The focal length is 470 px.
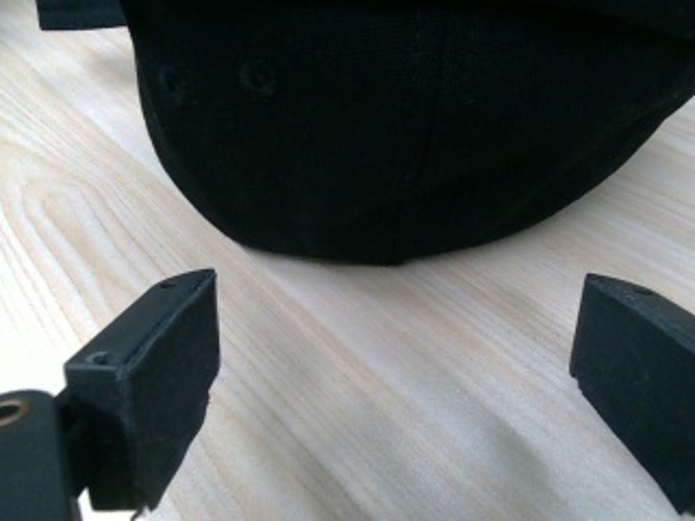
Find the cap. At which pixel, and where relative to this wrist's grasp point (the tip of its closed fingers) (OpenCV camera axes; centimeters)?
(422, 120), offset (0.7, -3.7, -1.1)

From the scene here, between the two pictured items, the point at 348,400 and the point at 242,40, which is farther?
the point at 348,400

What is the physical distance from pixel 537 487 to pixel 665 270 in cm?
8.3

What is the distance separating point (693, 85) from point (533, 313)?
0.07 metres

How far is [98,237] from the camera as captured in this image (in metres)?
0.17

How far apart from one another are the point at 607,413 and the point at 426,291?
0.07 meters

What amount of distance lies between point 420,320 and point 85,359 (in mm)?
97

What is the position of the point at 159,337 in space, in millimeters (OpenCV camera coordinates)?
(-27, 11, 68)

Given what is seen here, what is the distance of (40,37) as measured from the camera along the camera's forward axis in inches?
10.64

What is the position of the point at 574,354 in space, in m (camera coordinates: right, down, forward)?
(0.046, 0.019, 0.096)

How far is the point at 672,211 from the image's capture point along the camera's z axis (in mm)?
162

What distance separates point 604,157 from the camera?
135 mm

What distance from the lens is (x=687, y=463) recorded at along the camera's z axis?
67mm

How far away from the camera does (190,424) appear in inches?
3.10

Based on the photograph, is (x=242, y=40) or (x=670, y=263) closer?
(x=242, y=40)

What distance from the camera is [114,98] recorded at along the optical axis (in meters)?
0.23

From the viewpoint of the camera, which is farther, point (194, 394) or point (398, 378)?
point (398, 378)

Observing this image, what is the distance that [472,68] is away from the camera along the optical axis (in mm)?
95
